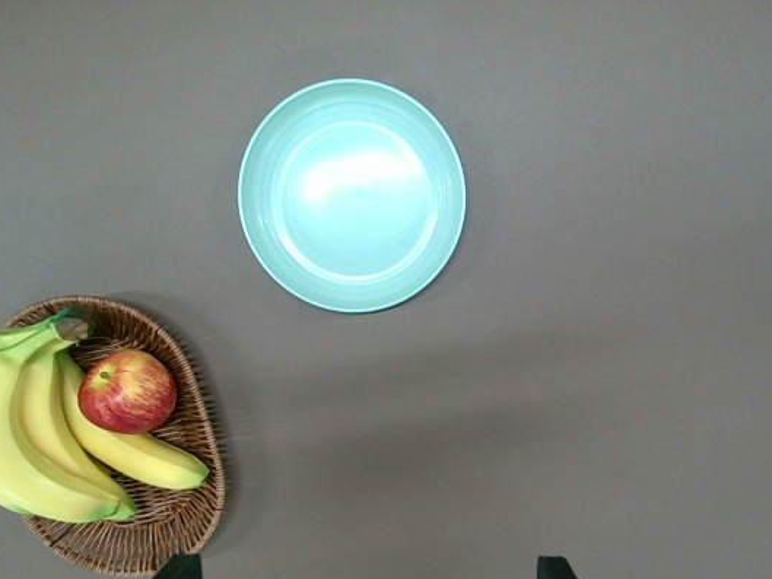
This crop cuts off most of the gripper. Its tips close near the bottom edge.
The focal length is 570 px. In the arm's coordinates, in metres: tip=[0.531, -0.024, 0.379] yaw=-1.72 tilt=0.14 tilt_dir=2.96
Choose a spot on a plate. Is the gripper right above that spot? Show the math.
Plate: at (352, 180)
Spot straight below the gripper: (398, 329)
Error right in the image ≈ -0.038 m
Error up in the image ≈ 0.137 m
Image right, in the arm's axes = (cos(yaw), sin(yaw)) = (cos(-1.72), sin(-1.72)) = (-0.149, -0.989)
Image up, in the arm's axes = (-sin(yaw), cos(yaw)) = (0.989, -0.149)
Move = error right × image right + error up × image up = -0.038 × (-0.149, -0.989) + 0.137 × (0.989, -0.149) = (0.141, 0.017) m
New position = tip + move = (0.531, -0.024) + (0.141, 0.017) = (0.672, -0.007) m
Length of the move = √(0.141² + 0.017²) = 0.142 m
Lined up (within 0.02 m)? 0.142 ≥ 0.02, so no
